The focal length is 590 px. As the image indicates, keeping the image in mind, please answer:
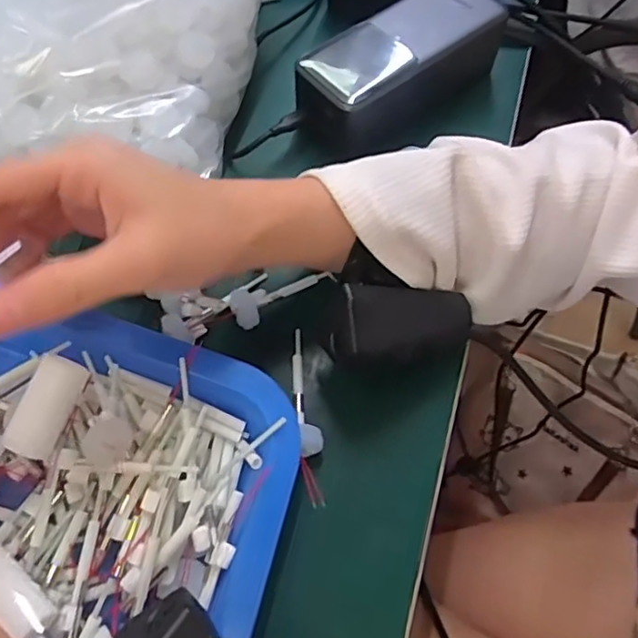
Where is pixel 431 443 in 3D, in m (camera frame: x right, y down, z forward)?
(0.053, 0.057, 0.300)

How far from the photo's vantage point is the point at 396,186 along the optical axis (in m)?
0.256

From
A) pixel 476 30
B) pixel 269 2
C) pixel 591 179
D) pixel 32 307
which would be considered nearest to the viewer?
pixel 32 307

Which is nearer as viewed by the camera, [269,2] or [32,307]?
[32,307]

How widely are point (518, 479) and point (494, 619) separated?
20.00 inches

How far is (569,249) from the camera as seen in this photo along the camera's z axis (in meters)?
0.290

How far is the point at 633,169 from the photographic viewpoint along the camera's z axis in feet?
0.915

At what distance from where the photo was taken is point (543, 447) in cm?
88.2

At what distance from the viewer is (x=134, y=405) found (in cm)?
27.1

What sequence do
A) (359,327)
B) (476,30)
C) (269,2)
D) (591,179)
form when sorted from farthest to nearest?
(269,2), (476,30), (591,179), (359,327)

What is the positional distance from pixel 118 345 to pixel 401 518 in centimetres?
15.1

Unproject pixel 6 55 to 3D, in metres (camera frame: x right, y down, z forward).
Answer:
(-0.155, -0.131, 0.268)

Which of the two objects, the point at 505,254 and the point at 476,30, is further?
the point at 476,30

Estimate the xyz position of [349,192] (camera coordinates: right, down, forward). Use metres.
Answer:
(0.012, -0.057, 0.254)

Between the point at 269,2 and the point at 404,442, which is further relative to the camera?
the point at 269,2

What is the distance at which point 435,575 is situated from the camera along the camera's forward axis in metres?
0.452

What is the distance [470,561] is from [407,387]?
0.710 ft

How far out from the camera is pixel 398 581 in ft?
0.928

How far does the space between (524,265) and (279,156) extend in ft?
0.533

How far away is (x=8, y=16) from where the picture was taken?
10.81 inches

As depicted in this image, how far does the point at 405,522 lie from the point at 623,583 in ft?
0.781

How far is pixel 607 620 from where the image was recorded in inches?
17.04

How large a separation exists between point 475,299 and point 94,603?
0.214 meters
